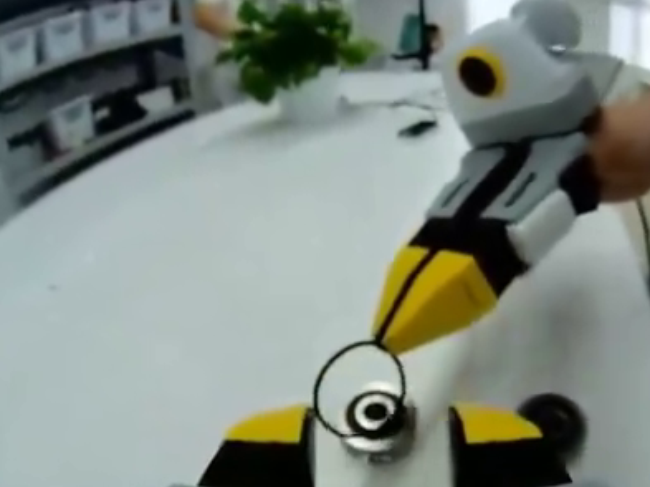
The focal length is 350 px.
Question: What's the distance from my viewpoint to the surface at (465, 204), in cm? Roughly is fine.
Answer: 17 centimetres

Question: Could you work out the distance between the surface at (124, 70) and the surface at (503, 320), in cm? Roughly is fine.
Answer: 282 centimetres

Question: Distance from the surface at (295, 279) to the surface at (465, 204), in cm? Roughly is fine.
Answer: 17 centimetres

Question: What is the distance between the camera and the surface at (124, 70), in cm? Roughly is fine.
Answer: 208 centimetres

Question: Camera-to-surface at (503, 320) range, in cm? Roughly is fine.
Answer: 22 centimetres

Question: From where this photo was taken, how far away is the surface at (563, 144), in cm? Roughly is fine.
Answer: 13 centimetres

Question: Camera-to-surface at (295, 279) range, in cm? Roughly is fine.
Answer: 29 centimetres

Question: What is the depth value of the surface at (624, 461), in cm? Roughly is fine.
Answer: 11 centimetres

